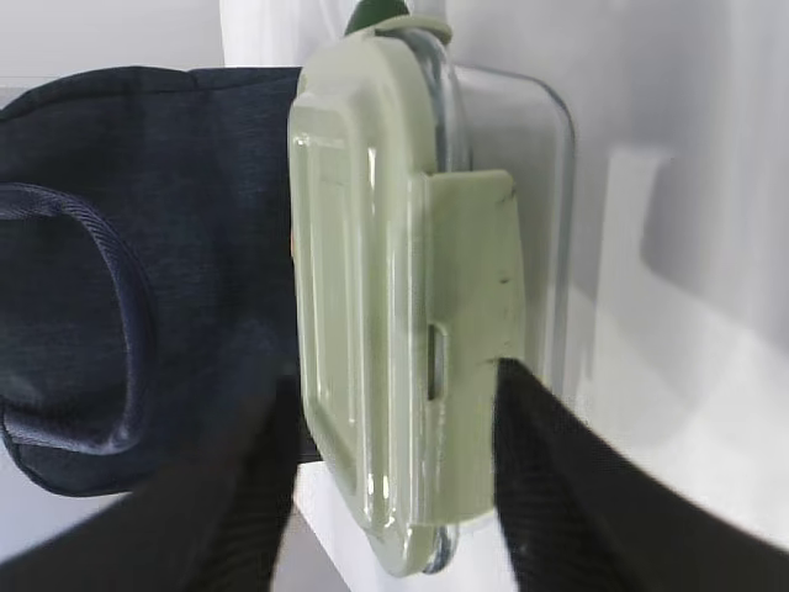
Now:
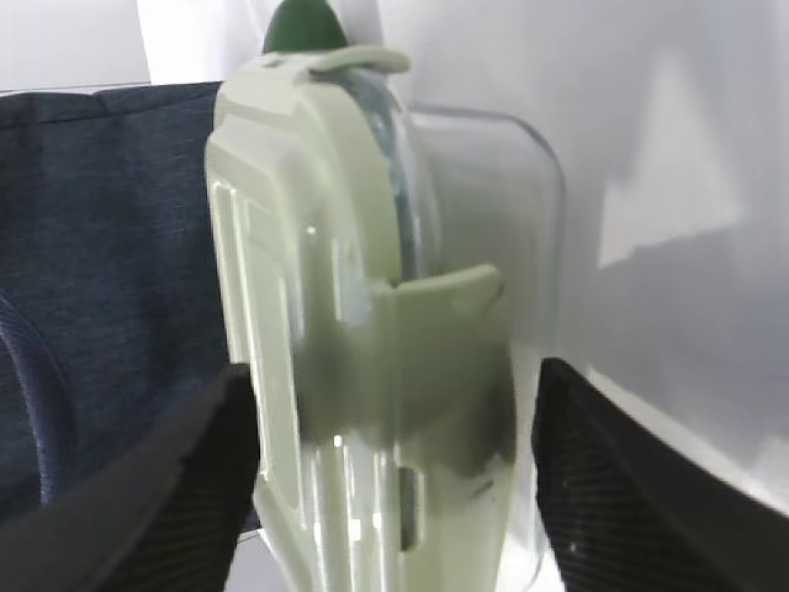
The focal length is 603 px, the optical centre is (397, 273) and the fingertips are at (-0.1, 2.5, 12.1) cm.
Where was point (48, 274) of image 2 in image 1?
[140, 220]
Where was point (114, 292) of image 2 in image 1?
[193, 238]
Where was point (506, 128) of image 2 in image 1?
[528, 86]
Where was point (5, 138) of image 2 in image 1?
[115, 103]
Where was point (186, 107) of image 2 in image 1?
[264, 88]
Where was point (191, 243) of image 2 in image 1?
[261, 203]
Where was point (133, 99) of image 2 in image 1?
[220, 78]
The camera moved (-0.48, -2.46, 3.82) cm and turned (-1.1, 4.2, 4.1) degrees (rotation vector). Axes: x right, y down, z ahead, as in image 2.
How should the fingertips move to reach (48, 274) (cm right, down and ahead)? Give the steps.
Same point in image 1: (140, 220)
Lens distortion: small
Corrected for the turn = (140, 220) rotated by (1.1, -4.2, -4.1) degrees = (82, 227)
Parallax in y = 227 - 274 = -47 px
Pixels from centre = 227 - 273 = -46 px
Depth = (focal length × move down - pixels from centre × move ahead) / parallax = (603 × (-2.46) - (-46) × 3.82) / (-47) = (-1483.38 - (-175.72)) / (-47) = -1307.66 / (-47) = 27.8 cm
Right of the camera ≈ -15.9 cm
Down from the camera ≈ 0.0 cm
Offset = (right, down, depth) - fingertips = (-15.9, 0.0, 27.8) - (-0.1, 2.5, 12.1) = (-15.8, -2.5, 15.7) cm
Would the fingertips close on that exact spot? no
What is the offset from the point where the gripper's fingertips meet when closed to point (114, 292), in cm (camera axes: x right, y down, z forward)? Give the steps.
Same point in image 1: (193, 238)
Lens distortion: small
Corrected for the turn = (193, 238) rotated by (1.1, -4.2, -4.1) degrees = (140, 242)
Parallax in y = 242 - 292 = -50 px
Pixels from centre = 242 - 273 = -31 px
Depth = (focal length × move down - pixels from centre × move ahead) / parallax = (603 × (-2.46) - (-31) × 3.82) / (-50) = (-1483.38 - (-118.42)) / (-50) = -1364.96 / (-50) = 27.3 cm
Right of the camera = (x - centre x) × depth / focal length = (114 - 397) × 27.3 / 603 = -12.8 cm
Down from the camera = (y - centre y) × depth / focal length = (292 - 273) × 27.3 / 603 = 0.9 cm
Offset = (right, down, depth) - fingertips = (-12.8, 0.9, 27.3) - (-0.1, 2.5, 12.1) = (-12.7, -1.6, 15.2) cm
Would the fingertips close on that exact spot? no
